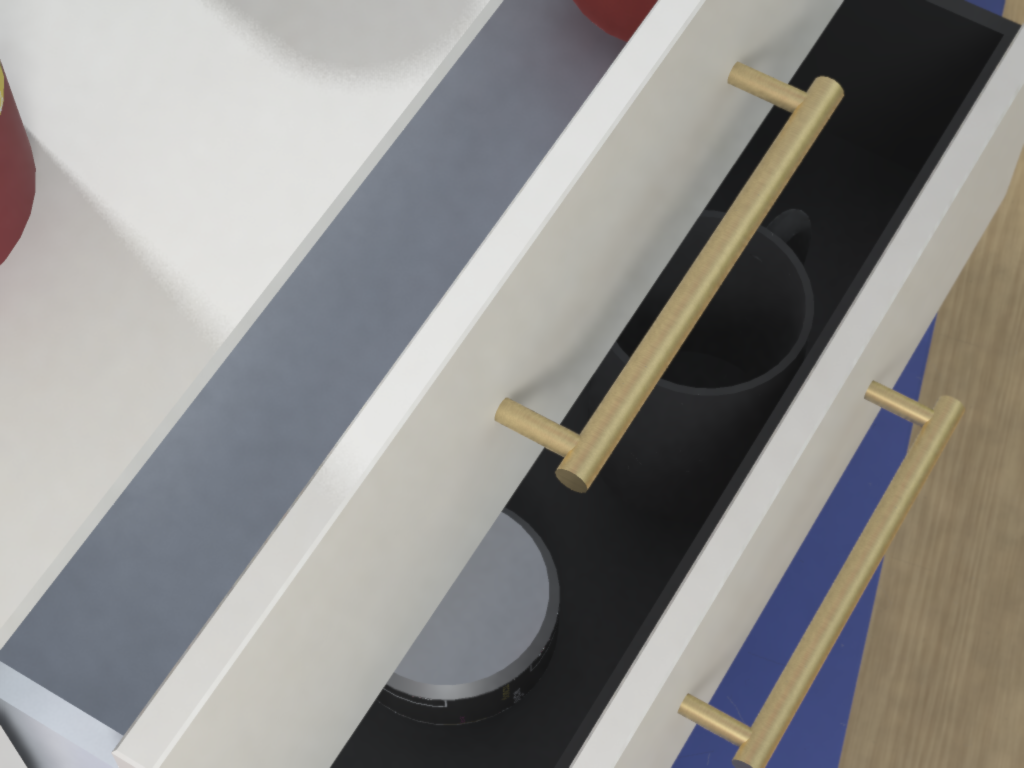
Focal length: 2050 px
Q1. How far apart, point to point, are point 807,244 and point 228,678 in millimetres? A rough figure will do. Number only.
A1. 390

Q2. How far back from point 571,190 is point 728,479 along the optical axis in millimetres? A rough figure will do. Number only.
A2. 227

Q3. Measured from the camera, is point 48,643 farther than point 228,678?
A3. yes

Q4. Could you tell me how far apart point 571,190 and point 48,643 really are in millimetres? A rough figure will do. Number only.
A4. 224

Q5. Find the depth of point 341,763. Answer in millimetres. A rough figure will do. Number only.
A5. 778

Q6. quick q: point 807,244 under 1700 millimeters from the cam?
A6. yes

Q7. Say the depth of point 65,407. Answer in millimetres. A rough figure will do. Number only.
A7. 525

